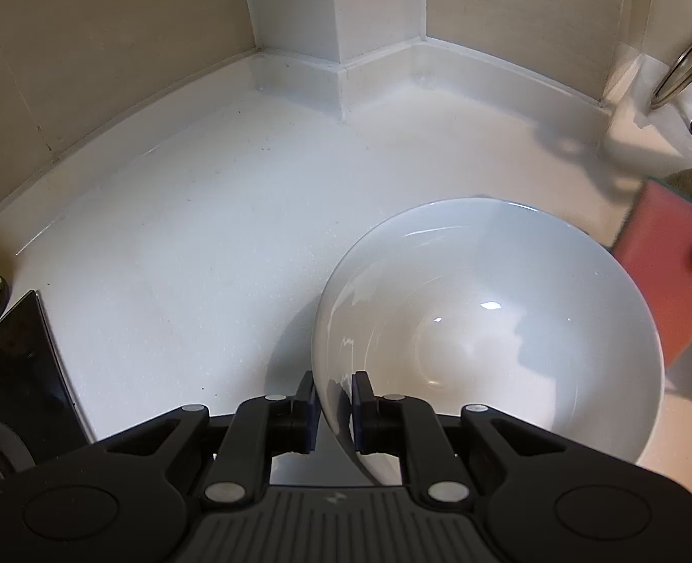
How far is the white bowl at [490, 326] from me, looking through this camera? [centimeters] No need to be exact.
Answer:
Somewhere near 19 cm.
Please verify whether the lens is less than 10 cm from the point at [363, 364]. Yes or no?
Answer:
No
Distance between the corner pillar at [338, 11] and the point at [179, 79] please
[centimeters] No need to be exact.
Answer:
About 19 cm, straight-line.
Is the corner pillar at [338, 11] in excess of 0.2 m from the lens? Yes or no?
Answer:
Yes
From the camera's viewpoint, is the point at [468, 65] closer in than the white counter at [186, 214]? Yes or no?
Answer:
No
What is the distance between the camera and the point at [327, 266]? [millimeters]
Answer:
Around 243 mm.
